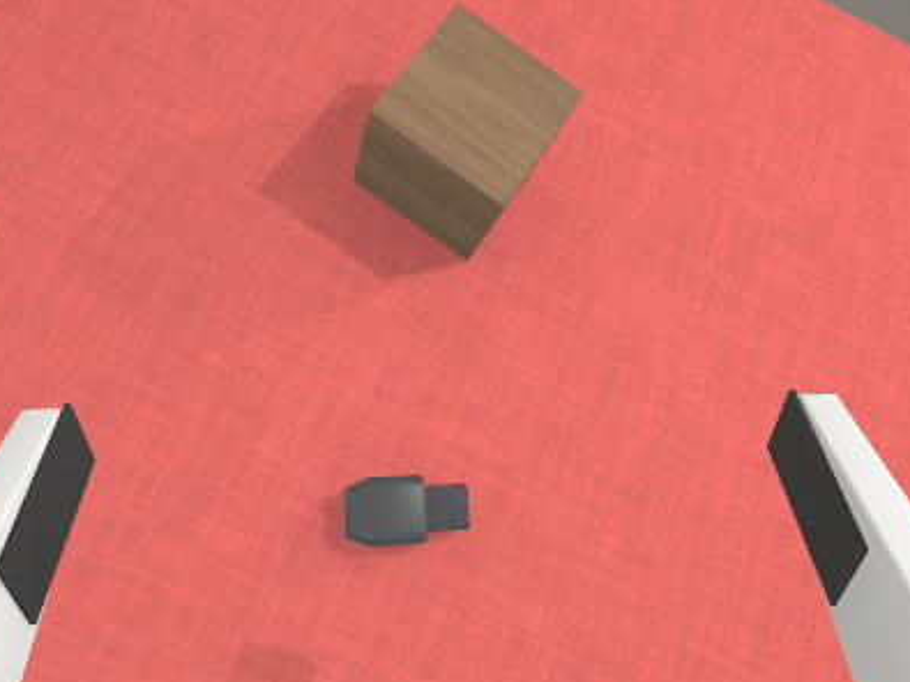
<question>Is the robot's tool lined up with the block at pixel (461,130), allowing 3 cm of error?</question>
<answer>Yes.</answer>
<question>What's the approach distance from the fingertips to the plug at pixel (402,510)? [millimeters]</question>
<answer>Around 45 mm forward.</answer>
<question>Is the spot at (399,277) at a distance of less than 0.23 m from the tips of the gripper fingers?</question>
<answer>Yes.</answer>
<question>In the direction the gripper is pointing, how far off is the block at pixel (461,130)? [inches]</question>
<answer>Approx. 4.2 in.</answer>
